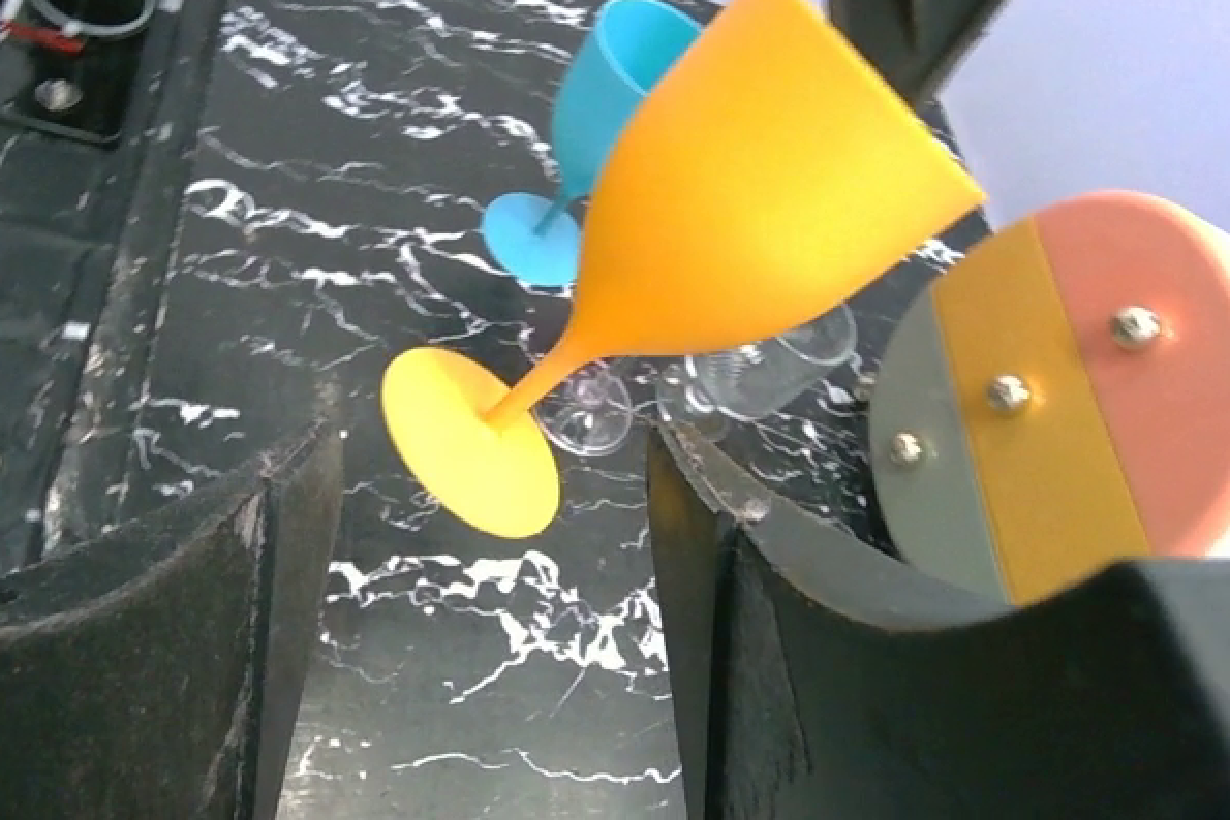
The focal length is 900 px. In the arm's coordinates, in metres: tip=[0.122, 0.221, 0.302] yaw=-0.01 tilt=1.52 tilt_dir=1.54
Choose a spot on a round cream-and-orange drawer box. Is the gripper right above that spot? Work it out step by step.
Round cream-and-orange drawer box: at (1140, 401)
Going straight down, the gripper lands at: (226, 772)
Offset right in the picture ≈ 0.369 m
Offset up in the picture ≈ 0.152 m
Picture right, in the arm's axes = (cos(yaw), sin(yaw)) = (cos(-0.01), sin(-0.01)) = (1.000, -0.010)
Picture up, in the arm's axes = (-sin(yaw), cos(yaw)) = (0.010, 1.000)
Move = offset right × picture right + offset up × picture up = 0.369 × (1.000, -0.010) + 0.152 × (0.010, 1.000) = (0.371, 0.148) m
New position = tip + move = (0.122, 0.221) + (0.371, 0.148) = (0.493, 0.369) m
Distance to move = √(0.371² + 0.148²) = 0.399 m
Lined up (within 0.02 m)? 0.399 ≥ 0.02, so no
